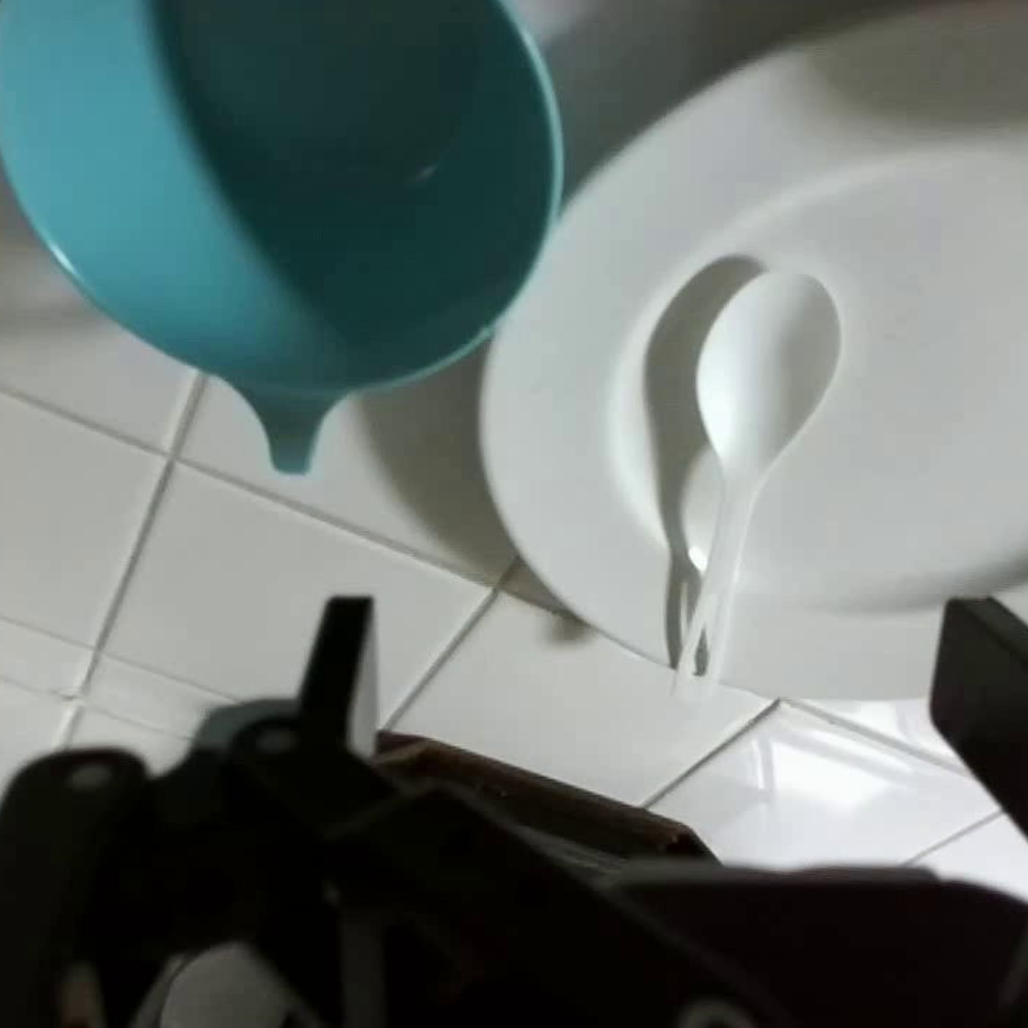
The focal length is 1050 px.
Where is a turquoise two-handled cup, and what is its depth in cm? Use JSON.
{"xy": [119, 184], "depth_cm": 20.2}
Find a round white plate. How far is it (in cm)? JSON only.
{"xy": [1020, 384], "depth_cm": 25.5}
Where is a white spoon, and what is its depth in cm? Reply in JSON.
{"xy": [760, 371], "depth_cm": 25.6}
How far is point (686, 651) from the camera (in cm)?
31.8
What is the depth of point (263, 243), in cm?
22.6
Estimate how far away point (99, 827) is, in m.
0.100
